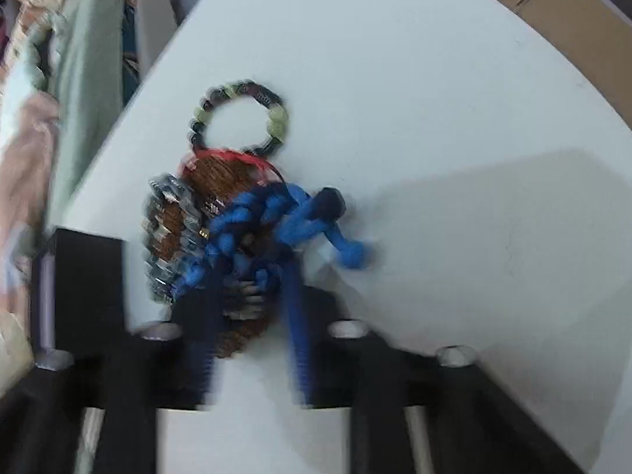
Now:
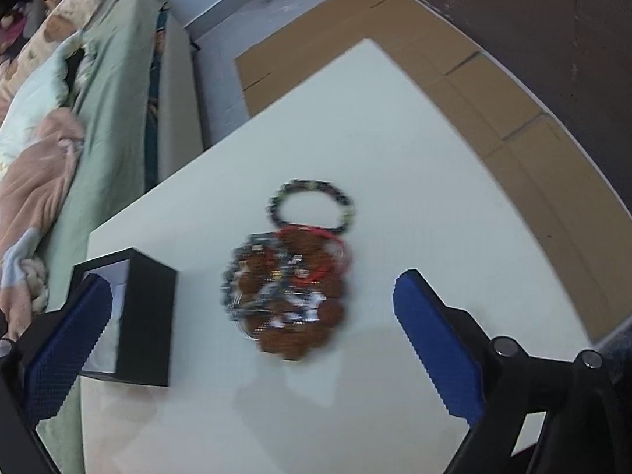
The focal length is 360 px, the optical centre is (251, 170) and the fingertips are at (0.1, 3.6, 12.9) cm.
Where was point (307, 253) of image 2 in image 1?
[220, 191]
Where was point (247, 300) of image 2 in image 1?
[167, 268]
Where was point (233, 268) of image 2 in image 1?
[148, 228]
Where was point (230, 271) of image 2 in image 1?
[146, 233]
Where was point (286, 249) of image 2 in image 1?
[190, 192]
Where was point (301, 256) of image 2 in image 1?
[213, 198]
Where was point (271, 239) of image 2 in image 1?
[172, 182]
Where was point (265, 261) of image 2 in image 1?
[180, 213]
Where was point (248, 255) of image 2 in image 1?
[158, 208]
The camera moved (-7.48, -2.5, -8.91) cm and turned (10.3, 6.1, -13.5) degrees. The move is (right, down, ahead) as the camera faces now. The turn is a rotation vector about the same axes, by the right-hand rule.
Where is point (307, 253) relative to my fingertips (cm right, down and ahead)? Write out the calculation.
Same point in image 1: (220, 191)
Lens distortion: small
With the camera's turn undone = (220, 191) rotated by (-10.3, -6.1, 13.5) degrees = (168, 245)
Parallax in x = 168 - 307 = -139 px
Pixels from centre = 168 - 251 = -83 px
Depth = (focal length * move right - pixels from centre * move ahead) / parallax = (360 * (-7.48) - (-83) * (-8.91)) / (-139) = (-2692.8 - 739.53) / (-139) = -3432.33 / (-139) = 24.7 cm
Right of the camera = (x - centre x) * depth / focal length = (307 - 251) * 24.7 / 360 = 3.8 cm
Down from the camera = (y - centre y) * depth / focal length = (253 - 170) * 24.7 / 360 = 5.7 cm
From the fingertips = (right, down, depth) - fingertips = (3.8, 5.7, 24.7) - (0.1, 3.6, 12.9) = (3.7, 2.1, 11.8) cm
Between the fingers? no
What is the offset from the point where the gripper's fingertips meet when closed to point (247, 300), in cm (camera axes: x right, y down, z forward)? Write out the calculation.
Same point in image 1: (167, 268)
Lens distortion: small
With the camera's turn undone = (167, 268) rotated by (-10.3, -6.1, 13.5) degrees = (88, 316)
Parallax in x = 88 - 247 = -159 px
Pixels from centre = 88 - 251 = -163 px
Depth = (focal length * move right - pixels from centre * move ahead) / parallax = (360 * (-7.48) - (-163) * (-8.91)) / (-159) = (-2692.8 - 1452.33) / (-159) = -4145.13 / (-159) = 26.1 cm
Right of the camera: about -0.3 cm
Down from the camera: about 9.8 cm
From the fingertips = (right, down, depth) - fingertips = (-0.3, 9.8, 26.1) - (0.1, 3.6, 12.9) = (-0.4, 6.2, 13.2) cm
Between the fingers? no
